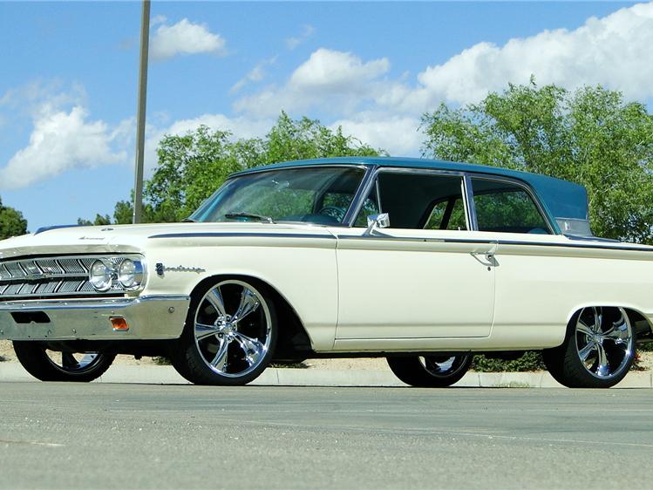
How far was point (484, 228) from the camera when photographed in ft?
31.8

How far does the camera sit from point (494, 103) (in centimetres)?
4659

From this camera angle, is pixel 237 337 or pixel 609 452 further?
pixel 237 337

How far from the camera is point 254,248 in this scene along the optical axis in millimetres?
8138

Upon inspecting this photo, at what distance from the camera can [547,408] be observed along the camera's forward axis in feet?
22.7

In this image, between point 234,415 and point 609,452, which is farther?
point 234,415

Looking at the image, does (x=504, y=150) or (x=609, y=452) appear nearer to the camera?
(x=609, y=452)

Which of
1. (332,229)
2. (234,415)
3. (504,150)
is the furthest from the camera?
(504,150)

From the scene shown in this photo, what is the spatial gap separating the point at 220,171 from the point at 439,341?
62407mm

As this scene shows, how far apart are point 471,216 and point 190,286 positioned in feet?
9.00

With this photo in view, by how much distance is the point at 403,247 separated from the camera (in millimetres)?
8877

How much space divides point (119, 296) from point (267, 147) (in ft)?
205

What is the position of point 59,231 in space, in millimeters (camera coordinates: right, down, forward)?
(-1873, -95, 8496)

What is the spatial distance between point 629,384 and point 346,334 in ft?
29.2

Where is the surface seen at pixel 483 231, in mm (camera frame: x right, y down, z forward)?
(1265, -109, 9635)

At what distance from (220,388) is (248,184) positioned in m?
2.32

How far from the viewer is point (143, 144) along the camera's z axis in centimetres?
1830

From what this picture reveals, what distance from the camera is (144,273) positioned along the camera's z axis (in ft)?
25.5

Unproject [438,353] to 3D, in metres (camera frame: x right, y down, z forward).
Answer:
(0.87, 0.84, 9.25)

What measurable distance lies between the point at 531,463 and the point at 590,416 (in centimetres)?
234

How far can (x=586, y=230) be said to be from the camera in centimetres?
1060

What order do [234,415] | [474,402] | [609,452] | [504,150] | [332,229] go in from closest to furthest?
1. [609,452]
2. [234,415]
3. [474,402]
4. [332,229]
5. [504,150]

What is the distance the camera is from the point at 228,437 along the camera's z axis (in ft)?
15.6
